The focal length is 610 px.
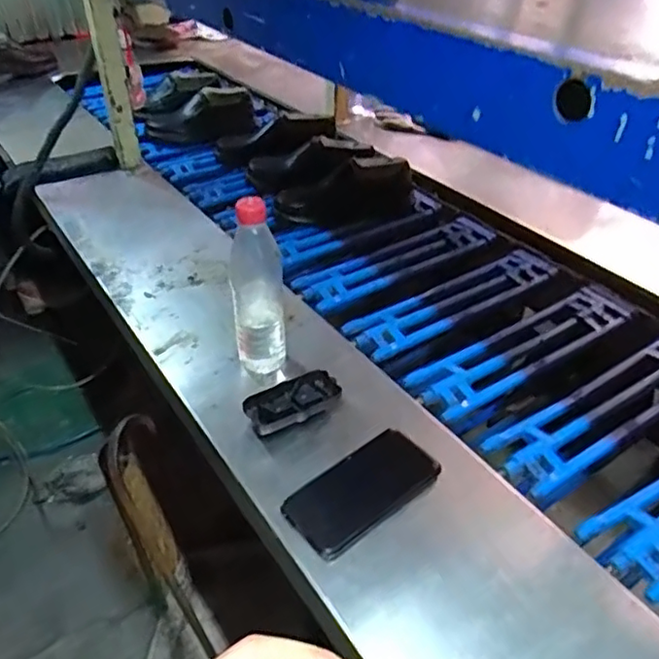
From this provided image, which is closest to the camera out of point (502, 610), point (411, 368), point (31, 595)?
point (502, 610)

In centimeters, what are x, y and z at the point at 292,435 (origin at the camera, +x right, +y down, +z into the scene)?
(-4.3, 12.2, 70.0)

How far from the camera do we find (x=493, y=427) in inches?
29.99

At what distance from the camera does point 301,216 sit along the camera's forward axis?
3.798 feet

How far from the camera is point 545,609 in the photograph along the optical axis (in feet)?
1.768

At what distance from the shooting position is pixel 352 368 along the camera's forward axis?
826mm

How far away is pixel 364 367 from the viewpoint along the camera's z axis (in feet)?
2.694

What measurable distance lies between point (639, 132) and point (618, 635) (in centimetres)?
41.4

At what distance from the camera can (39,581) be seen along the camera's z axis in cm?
144.8

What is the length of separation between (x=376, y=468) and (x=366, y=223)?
2.082 feet

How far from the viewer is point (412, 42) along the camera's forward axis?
51.7cm

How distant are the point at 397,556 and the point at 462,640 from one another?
92mm

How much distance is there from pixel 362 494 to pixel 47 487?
122.9 centimetres

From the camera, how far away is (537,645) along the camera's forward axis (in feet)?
1.683

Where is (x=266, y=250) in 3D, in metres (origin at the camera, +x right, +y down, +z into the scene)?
(-0.071, -0.090, 0.692)

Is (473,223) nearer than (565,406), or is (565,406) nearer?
(565,406)

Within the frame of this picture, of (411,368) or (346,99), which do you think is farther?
(346,99)

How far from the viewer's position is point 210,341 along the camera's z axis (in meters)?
0.836

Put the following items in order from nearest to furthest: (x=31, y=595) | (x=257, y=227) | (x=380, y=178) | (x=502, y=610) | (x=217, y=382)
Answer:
(x=502, y=610) → (x=257, y=227) → (x=217, y=382) → (x=380, y=178) → (x=31, y=595)

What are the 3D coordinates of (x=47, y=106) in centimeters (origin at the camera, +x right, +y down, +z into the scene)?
(-81.5, -64.4, 176.4)

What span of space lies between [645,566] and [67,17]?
2.579 meters

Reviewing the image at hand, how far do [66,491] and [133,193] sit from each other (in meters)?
0.811

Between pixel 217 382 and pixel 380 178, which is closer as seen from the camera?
pixel 217 382
